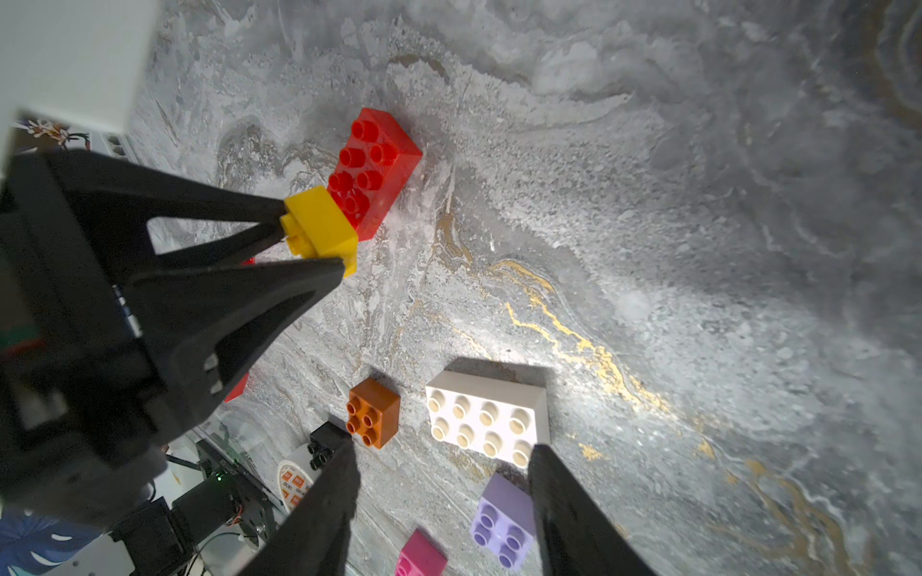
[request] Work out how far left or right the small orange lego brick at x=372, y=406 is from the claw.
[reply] For the small orange lego brick at x=372, y=406: 2.0 in to the left.
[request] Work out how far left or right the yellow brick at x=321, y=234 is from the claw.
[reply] For the yellow brick at x=321, y=234: 2.3 in to the left.
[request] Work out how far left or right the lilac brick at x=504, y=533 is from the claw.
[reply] For the lilac brick at x=504, y=533: 1.2 in to the right.
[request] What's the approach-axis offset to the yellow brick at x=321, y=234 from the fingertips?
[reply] 3.2 in ahead.
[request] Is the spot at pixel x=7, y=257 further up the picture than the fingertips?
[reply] Yes.
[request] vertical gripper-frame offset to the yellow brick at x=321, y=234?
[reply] Shift 1.5 in up to line up.
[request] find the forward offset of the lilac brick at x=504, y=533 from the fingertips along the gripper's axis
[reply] Approx. 1.5 in.
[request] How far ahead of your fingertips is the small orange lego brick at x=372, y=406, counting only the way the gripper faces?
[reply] Roughly 3.8 in ahead of the tips.
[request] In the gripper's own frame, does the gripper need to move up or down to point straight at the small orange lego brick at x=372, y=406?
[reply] For pointing at the small orange lego brick at x=372, y=406, the required vertical shift in the gripper's frame is down.
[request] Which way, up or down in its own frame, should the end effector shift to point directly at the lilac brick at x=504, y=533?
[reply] In gripper coordinates, pointing straight at the lilac brick at x=504, y=533 requires the gripper to move down.
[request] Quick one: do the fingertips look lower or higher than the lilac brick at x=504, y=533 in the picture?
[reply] The fingertips are higher in the picture.
